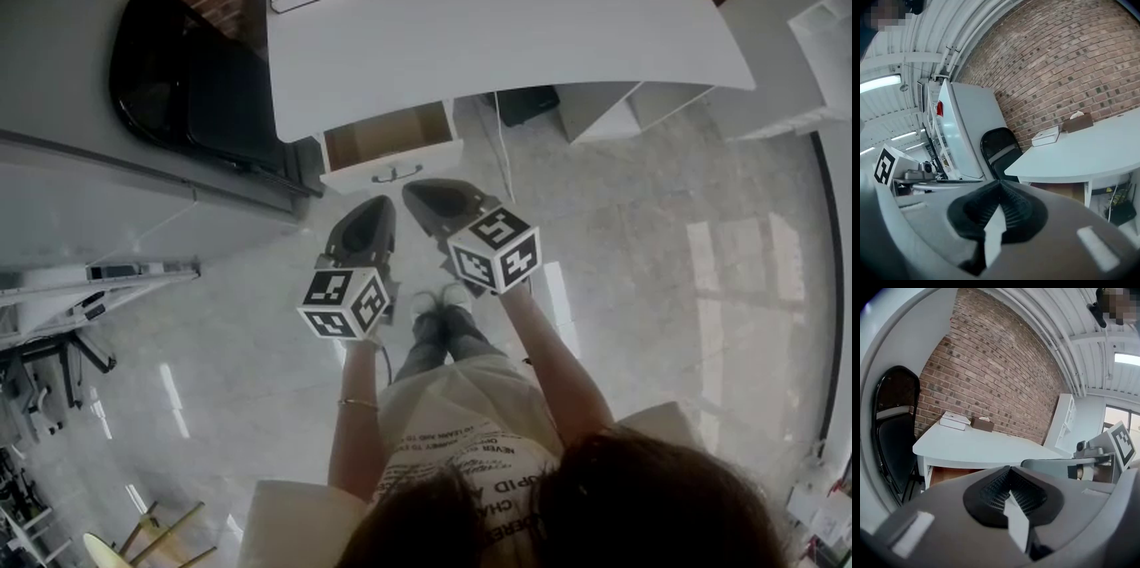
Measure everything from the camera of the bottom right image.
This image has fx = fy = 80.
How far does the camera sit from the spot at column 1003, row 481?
3.6 in
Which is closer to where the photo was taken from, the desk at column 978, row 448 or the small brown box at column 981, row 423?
the desk
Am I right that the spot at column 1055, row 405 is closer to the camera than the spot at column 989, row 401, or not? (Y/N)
N
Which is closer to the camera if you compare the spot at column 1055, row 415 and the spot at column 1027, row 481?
the spot at column 1027, row 481
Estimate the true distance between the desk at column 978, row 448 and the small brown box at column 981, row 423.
16.3 in
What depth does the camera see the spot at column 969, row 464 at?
13.5 in
